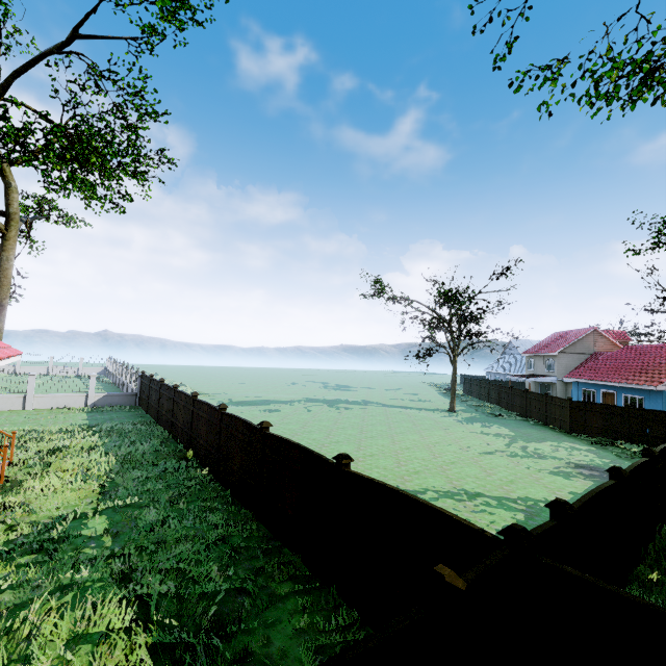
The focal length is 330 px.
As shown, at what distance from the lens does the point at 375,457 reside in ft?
49.5

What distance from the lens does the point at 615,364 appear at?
92.3 ft

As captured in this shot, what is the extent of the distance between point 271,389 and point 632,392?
114 feet

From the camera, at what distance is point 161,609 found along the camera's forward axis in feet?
17.5

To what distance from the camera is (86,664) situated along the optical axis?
4633mm

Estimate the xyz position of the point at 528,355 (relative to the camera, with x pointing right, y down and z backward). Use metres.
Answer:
(26.68, 3.06, -45.53)

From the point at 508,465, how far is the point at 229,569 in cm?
1301

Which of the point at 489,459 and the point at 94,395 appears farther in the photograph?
the point at 94,395

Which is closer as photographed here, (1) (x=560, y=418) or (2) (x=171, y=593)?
(2) (x=171, y=593)

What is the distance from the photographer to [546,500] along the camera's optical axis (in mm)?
11352

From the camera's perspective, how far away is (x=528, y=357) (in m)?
46.5

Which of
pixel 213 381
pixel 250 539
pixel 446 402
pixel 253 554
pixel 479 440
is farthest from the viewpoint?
pixel 213 381

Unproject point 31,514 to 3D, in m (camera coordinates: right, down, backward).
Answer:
(-7.67, 4.62, -8.48)

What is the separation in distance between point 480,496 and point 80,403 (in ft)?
81.4

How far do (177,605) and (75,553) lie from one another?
10.6 feet

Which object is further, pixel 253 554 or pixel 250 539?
pixel 250 539

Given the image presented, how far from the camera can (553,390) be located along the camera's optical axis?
39.7 meters

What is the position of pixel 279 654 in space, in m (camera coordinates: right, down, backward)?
(-0.79, 4.76, -4.94)

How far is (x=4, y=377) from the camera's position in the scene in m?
38.0

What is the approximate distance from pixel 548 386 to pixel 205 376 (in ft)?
174

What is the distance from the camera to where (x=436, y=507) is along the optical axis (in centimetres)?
475

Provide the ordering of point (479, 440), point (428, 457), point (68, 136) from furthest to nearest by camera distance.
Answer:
point (68, 136) > point (479, 440) > point (428, 457)

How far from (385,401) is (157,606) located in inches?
1303
